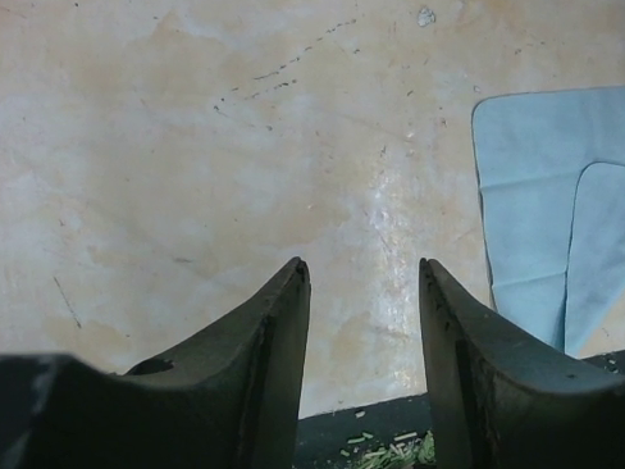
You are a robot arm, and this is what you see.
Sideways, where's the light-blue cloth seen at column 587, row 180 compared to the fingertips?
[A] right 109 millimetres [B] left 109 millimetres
[A] right 109 millimetres
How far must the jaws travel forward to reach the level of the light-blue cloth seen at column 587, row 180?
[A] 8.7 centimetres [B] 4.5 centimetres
[A] 8.7 centimetres
